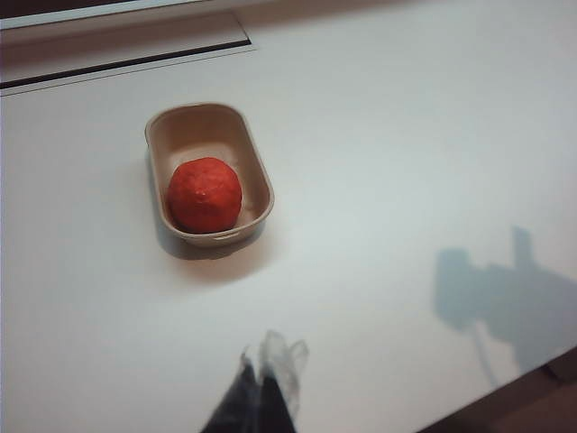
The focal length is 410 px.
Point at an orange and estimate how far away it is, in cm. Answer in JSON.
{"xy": [205, 194], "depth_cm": 38.7}
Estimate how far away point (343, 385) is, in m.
0.363
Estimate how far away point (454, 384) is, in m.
0.371
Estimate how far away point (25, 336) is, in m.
0.368
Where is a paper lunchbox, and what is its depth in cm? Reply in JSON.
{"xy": [258, 172], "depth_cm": 44.9}
